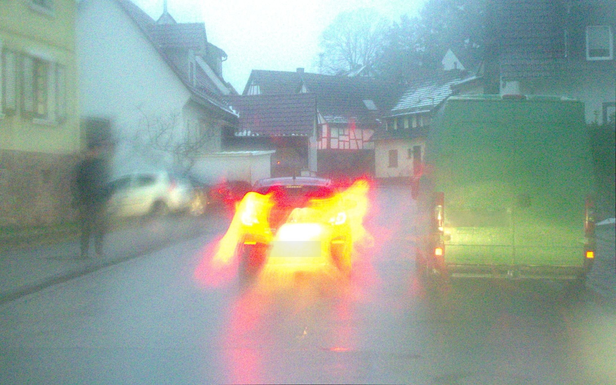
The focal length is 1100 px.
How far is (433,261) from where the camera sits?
42.2ft

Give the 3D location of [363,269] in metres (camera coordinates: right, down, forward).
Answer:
(0.76, 1.07, 14.65)

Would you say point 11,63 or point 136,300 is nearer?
point 136,300

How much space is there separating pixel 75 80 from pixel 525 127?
61.1 feet

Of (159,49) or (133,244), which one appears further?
(159,49)

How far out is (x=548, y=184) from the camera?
42.2 ft

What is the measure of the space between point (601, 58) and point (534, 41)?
2286mm

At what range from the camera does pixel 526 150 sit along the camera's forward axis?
12.9 meters

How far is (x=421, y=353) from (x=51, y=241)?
13.9m

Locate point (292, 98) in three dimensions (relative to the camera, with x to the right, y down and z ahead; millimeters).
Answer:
(-759, -4922, 60730)

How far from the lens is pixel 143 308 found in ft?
40.5

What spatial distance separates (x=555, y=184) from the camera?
42.1 feet

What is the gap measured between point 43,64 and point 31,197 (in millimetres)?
4434

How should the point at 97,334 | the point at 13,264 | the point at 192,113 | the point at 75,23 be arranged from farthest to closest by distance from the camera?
the point at 192,113, the point at 75,23, the point at 13,264, the point at 97,334

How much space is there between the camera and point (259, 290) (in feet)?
48.4

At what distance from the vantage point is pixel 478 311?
41.6 feet

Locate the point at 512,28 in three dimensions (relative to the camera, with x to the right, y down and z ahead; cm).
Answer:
(695, -536, 3703)

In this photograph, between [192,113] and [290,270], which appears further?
[192,113]

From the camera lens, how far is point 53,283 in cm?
1470

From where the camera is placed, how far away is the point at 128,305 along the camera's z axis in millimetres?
12810

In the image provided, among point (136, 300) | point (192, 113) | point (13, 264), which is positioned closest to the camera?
point (136, 300)

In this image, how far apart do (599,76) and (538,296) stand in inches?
946

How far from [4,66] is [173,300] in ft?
46.4
